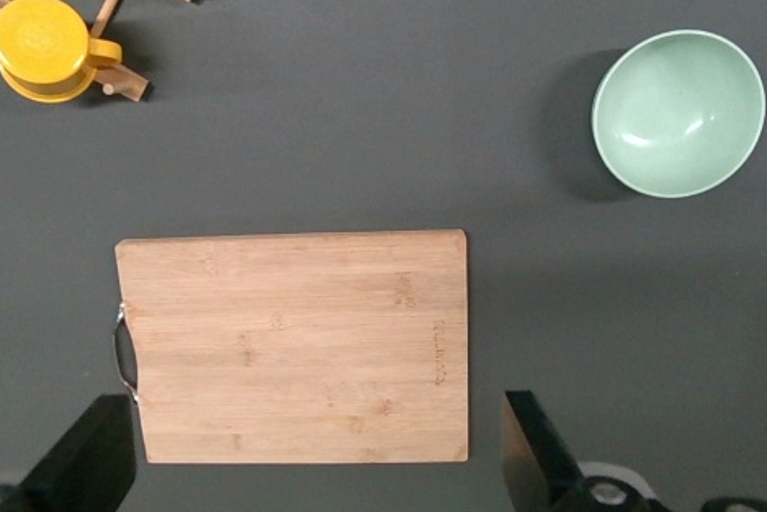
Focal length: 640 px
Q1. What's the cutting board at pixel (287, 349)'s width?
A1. 325 millimetres

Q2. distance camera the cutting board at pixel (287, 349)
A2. 616 millimetres

